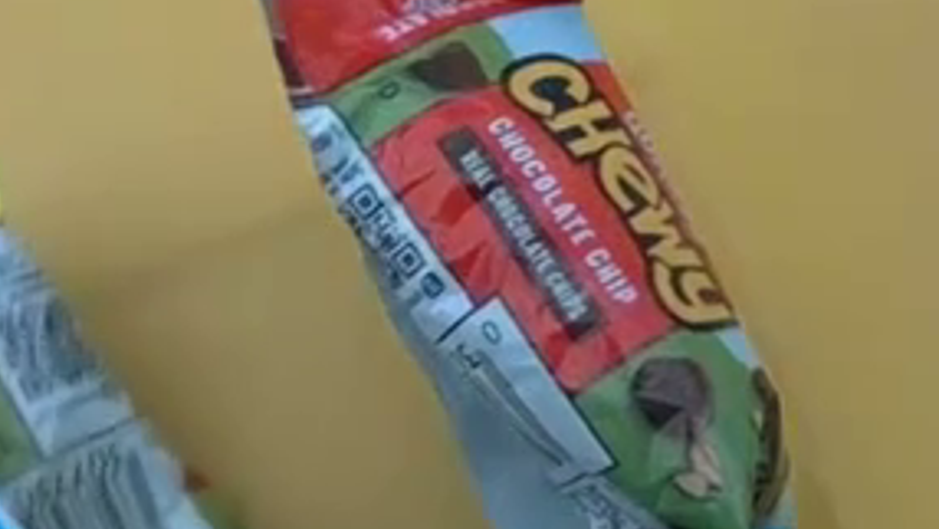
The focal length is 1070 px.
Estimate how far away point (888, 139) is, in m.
0.161
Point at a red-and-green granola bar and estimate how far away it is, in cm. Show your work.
Pixel: (520, 211)
Edges: (387, 300), (671, 189)
Span in the image = sqrt((671 - 387)^2 + (300 - 189)^2) = 305 px
Real span: about 3.1 cm
Depth = focal length * real span / span in the image = 1070 * 3.1 / 305 = 10.9 cm
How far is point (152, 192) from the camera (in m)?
0.150
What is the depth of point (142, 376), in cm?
14.5
